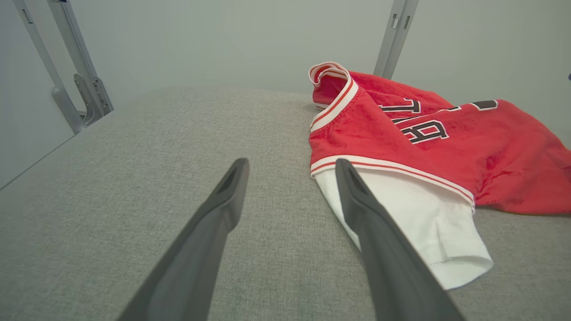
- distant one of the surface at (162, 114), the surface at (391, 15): The surface at (391, 15).
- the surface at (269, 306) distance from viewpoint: 150 mm.
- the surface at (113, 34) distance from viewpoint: 679 mm.
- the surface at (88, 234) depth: 179 mm.
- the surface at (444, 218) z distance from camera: 186 mm.
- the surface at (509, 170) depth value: 228 mm.
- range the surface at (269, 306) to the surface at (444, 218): 163 mm.
